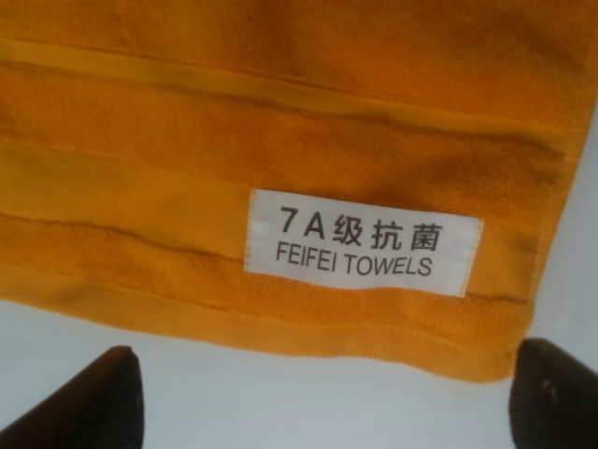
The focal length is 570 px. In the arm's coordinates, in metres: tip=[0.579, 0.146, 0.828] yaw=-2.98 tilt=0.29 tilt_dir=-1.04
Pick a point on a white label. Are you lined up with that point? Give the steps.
White label: pixel (324, 242)
Where the gripper would land: (336, 283)
Gap right in the image ≈ -0.004 m
Gap up in the image ≈ 0.015 m
Image right, in the arm's axes = (cos(yaw), sin(yaw)) = (cos(-2.98), sin(-2.98)) = (-0.987, -0.161)
Image up, in the arm's axes = (-sin(yaw), cos(yaw)) = (0.161, -0.987)
Move = gap right * image right + gap up * image up = -0.004 * (-0.987, -0.161) + 0.015 * (0.161, -0.987) = (0.006, -0.014) m
Goal = tip + move = (0.579, 0.146) + (0.006, -0.014) = (0.585, 0.132) m
Distance to move = sqrt(0.006^2 + (-0.014)^2) = 0.015 m
Lined up (within 0.02 m)? 0.015 < 0.02, so yes
